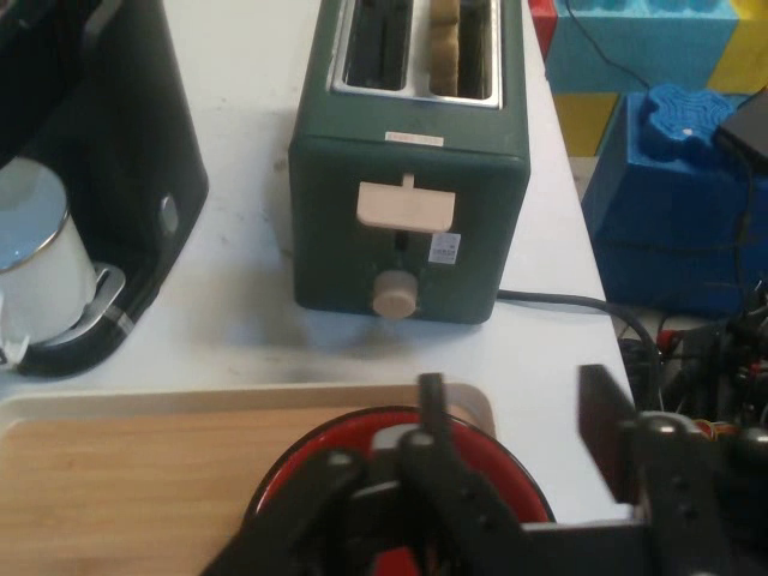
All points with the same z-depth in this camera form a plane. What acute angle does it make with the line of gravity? 54°
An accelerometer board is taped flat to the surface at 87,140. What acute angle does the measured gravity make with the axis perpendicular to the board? 89°
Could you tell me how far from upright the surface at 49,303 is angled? 1°
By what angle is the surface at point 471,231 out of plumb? 1°
